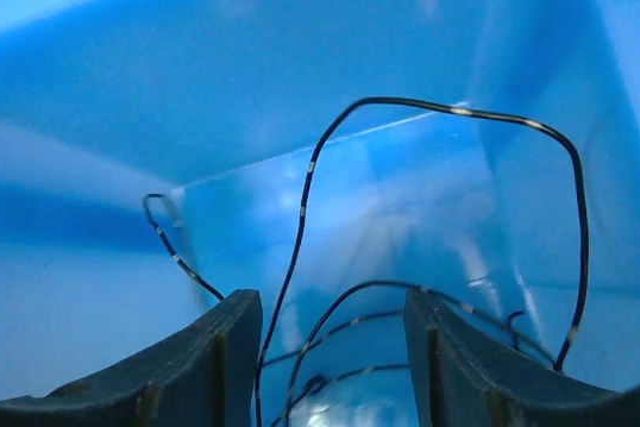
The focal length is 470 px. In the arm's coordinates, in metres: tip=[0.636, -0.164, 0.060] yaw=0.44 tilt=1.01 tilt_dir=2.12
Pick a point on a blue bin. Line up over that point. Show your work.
Blue bin: pixel (188, 75)
Where the gripper would land: (352, 301)
Gap right in the image ≈ -0.030 m
Gap up in the image ≈ 0.059 m
Image right, in the arm's axes = (cos(yaw), sin(yaw)) = (cos(0.44), sin(0.44)) = (0.905, 0.426)
Image up, in the arm's axes = (-sin(yaw), cos(yaw)) = (-0.426, 0.905)
Move = gap right × image right + gap up × image up = -0.030 × (0.905, 0.426) + 0.059 × (-0.426, 0.905) = (-0.052, 0.041) m
New position = tip + move = (0.636, -0.164) + (-0.052, 0.041) = (0.584, -0.123) m
Length of the move = √((-0.052)² + 0.041²) = 0.066 m
Lined up already (within 0.02 m)? 0.066 ≥ 0.02, so no
